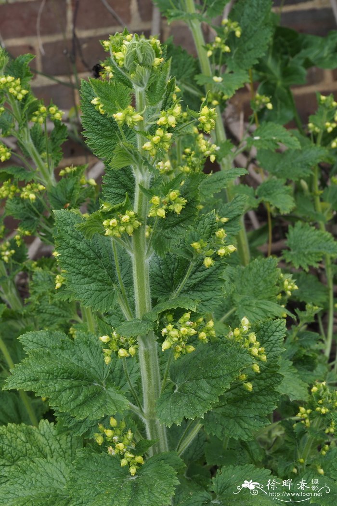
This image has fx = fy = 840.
estimated 3D distance, the green stem @ (144, 304) to the flower cluster @ (249, 345) (centimeters):
9.7
the flower cluster @ (249, 345) max extent (centimeters):
5.8
required jaw opening for the flower cluster @ (249, 345) (centimeters):
2.6
